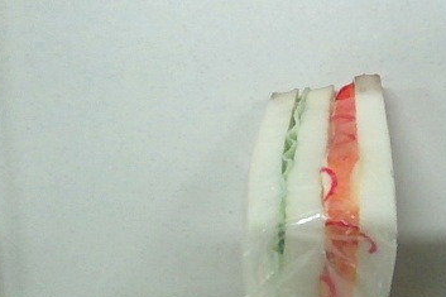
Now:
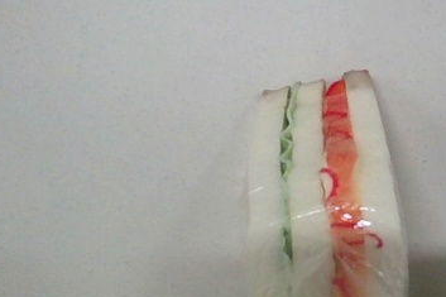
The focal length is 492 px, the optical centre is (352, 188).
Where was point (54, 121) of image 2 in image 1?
[117, 52]
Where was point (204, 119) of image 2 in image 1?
[260, 49]
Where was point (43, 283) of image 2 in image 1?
[108, 209]
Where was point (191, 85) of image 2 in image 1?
[248, 15]
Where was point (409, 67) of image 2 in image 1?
out of view
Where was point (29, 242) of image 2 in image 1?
[95, 169]
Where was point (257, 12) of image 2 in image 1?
out of view
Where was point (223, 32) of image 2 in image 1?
out of view
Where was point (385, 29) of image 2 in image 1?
out of view
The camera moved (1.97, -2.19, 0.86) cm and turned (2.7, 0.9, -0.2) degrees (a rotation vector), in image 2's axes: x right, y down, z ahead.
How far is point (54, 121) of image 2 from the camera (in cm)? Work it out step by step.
Same point in image 1: (117, 52)
Lens distortion: small
Without the rotation = (117, 52) rotated by (-2.7, -0.9, 0.2) degrees = (111, 75)
Parallax in x = 111 − 54 = 57 px
Pixels from centre = 111 − 352 = -241 px
Depth = (focal length × move right − pixels from centre × move ahead) ÷ parallax = (492 × 1.97 − (-241) × 0.86) ÷ 57 = (969.24 − (-207.26)) ÷ 57 = 1176.5 ÷ 57 = 20.6 cm
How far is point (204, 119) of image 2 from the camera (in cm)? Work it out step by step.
Same point in image 1: (260, 49)
Lens distortion: small
Without the rotation = (260, 49) rotated by (-2.7, -0.9, 0.2) degrees = (254, 73)
Parallax in x = 254 − 204 = 50 px
Pixels from centre = 254 − 352 = -98 px
Depth = (focal length × move right − pixels from centre × move ahead) ÷ parallax = (492 × 1.97 − (-98) × 0.86) ÷ 50 = (969.24 − (-84.28)) ÷ 50 = 1053.52 ÷ 50 = 21.1 cm
